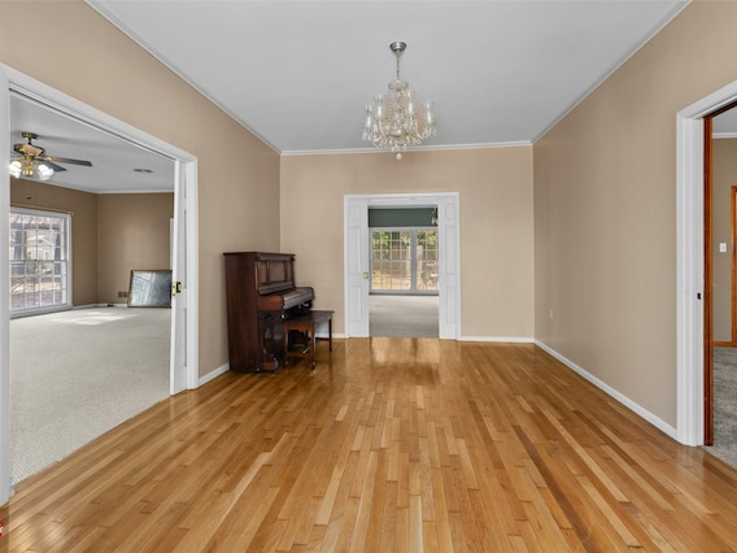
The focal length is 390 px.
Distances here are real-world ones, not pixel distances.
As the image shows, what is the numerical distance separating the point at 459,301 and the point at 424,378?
2.03 metres

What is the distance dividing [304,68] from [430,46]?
1.08m

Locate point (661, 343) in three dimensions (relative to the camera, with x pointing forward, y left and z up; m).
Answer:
(2.84, -2.06, -0.47)

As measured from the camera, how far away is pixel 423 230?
40.6 ft

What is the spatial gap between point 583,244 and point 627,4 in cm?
209

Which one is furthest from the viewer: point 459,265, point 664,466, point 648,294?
point 459,265

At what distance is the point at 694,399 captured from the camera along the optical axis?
8.44 feet

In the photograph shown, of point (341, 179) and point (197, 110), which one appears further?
point (341, 179)

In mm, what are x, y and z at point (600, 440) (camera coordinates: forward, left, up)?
(2618, -1513, -1077)

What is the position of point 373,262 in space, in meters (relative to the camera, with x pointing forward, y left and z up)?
(12.59, -0.12, 0.44)

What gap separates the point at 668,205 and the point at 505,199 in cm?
300

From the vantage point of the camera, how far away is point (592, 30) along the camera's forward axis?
2.89 meters

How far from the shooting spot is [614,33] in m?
2.91

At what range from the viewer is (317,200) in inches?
233

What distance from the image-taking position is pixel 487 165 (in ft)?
18.6

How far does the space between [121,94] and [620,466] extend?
4007 mm

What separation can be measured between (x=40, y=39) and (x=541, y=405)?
4.15m

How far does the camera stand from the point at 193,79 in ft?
11.4

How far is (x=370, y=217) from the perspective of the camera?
40.2ft

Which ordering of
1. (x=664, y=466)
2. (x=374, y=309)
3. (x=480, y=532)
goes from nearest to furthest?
(x=480, y=532) → (x=664, y=466) → (x=374, y=309)

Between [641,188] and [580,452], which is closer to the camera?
[580,452]

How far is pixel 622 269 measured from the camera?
3.31 metres

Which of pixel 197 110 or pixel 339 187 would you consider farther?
pixel 339 187
